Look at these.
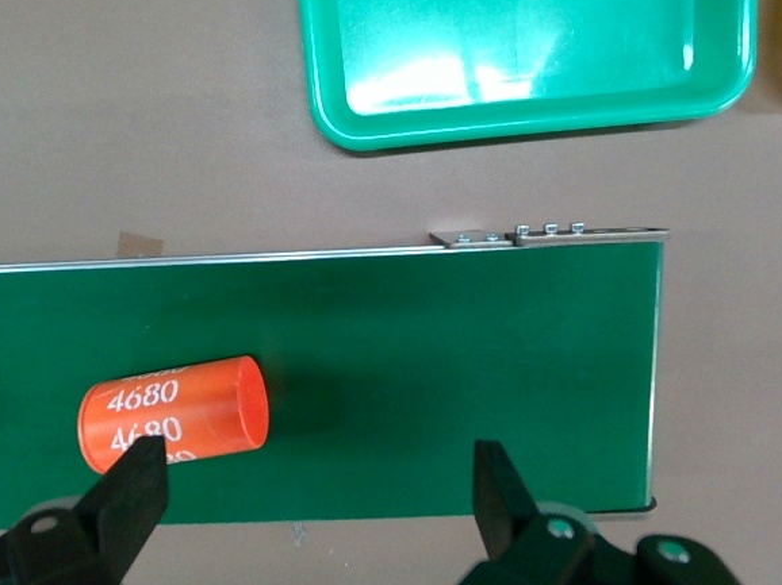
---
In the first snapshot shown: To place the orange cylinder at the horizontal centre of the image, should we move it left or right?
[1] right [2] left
[1]
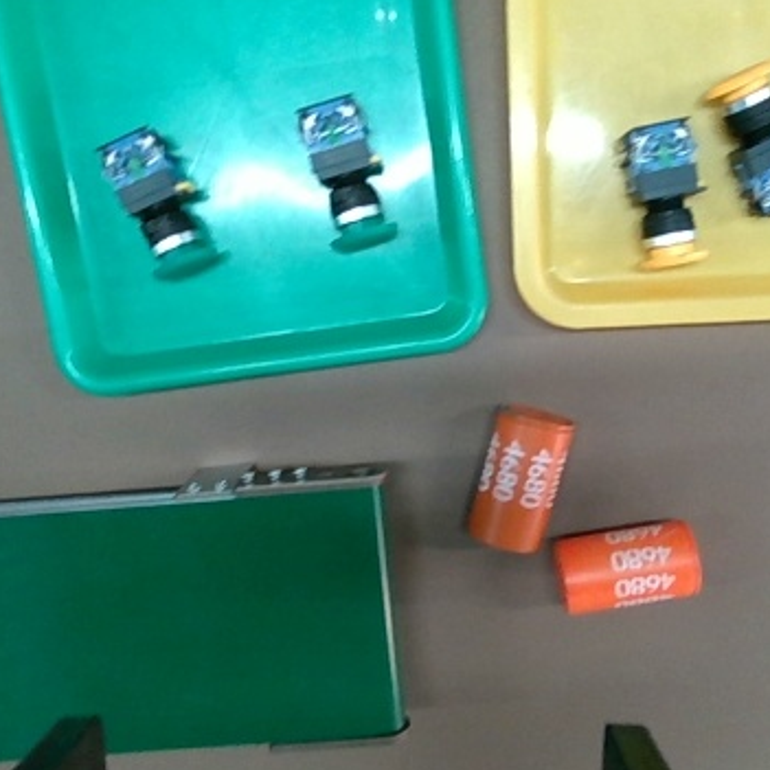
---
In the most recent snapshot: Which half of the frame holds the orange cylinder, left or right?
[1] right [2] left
[1]
